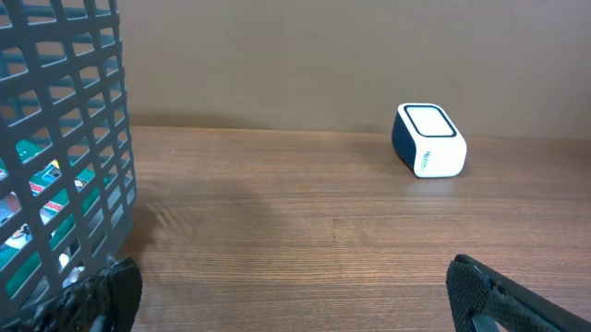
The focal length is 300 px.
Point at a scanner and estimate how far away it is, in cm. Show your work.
Pixel: (428, 140)
Edge pixels: (391, 140), (464, 140)
Size in pixels = 464 − 391 = 73 px
Physical size ≈ 11.8 cm
Distance = focal length × physical size ÷ size in pixels = 300 × 11.8 ÷ 73 = 48.5 cm
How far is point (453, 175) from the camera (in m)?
0.502
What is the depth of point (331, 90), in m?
0.596
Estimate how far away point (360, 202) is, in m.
0.424
